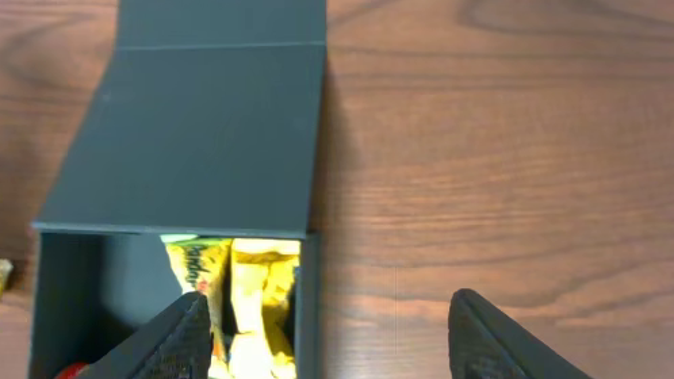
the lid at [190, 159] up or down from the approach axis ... Down.
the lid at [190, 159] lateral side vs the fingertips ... Left.
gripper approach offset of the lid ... 0.24 m.
